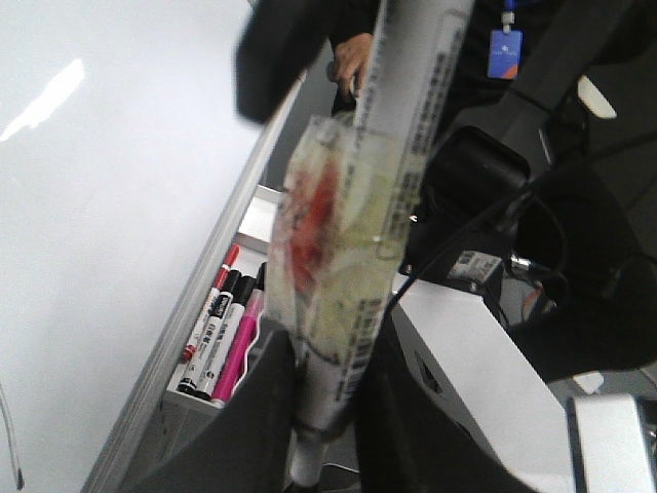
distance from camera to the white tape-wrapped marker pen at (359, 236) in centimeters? approx. 9.1 centimetres
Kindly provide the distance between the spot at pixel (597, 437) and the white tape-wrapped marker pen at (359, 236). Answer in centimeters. approx. 15.2 centimetres
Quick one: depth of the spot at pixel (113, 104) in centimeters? approx. 33.3 centimetres
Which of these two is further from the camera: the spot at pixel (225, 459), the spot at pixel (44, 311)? the spot at pixel (44, 311)
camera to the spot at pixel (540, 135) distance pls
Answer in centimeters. approx. 43.9 centimetres
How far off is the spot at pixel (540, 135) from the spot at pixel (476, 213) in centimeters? approx. 8.5 centimetres
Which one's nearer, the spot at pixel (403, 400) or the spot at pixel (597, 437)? the spot at pixel (403, 400)
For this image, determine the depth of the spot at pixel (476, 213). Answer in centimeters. approx. 46.0 centimetres
